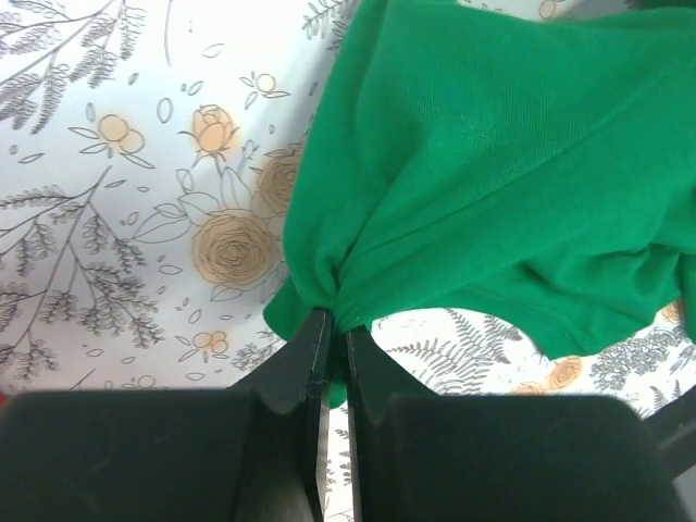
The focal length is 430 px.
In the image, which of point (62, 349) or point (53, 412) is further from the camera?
point (62, 349)

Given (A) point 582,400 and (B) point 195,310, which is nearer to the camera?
(A) point 582,400

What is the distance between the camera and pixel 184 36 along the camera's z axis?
6.40 inches

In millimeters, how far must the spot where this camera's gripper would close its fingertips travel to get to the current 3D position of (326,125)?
73

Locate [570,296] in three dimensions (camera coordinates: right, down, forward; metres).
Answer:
(0.134, 0.018, 0.246)

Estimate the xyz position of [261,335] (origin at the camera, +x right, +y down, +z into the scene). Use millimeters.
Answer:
(-41, 37, 226)

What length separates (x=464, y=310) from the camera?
10.14 inches

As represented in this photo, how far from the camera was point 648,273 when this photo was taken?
262mm

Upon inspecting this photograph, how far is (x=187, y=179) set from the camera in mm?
184

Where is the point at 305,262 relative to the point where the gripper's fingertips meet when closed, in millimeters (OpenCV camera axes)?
(-12, -19, 13)

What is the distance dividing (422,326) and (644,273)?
14.4cm

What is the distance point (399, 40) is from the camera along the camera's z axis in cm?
15.9

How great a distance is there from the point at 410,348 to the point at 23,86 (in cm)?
22.3

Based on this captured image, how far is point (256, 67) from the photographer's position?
17.4 centimetres

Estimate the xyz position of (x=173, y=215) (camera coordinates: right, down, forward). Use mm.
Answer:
(-74, -22, 189)

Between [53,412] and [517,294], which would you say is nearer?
[53,412]

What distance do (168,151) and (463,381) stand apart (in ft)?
0.736

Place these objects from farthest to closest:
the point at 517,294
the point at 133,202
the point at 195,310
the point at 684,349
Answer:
1. the point at 684,349
2. the point at 517,294
3. the point at 195,310
4. the point at 133,202

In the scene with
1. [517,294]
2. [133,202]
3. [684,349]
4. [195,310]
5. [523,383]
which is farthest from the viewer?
[684,349]

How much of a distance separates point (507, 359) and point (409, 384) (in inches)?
9.05

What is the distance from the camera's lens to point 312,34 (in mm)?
174

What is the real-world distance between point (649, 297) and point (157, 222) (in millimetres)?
286

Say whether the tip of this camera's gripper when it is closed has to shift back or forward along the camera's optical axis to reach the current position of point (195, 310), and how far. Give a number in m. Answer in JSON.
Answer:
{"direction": "forward", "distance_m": 0.061}

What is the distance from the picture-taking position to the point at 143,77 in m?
0.164

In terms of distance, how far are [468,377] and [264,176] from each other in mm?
188

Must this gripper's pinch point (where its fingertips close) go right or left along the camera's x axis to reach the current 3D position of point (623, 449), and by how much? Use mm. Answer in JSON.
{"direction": "right", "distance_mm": 22}

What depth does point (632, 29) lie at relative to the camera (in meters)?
0.190
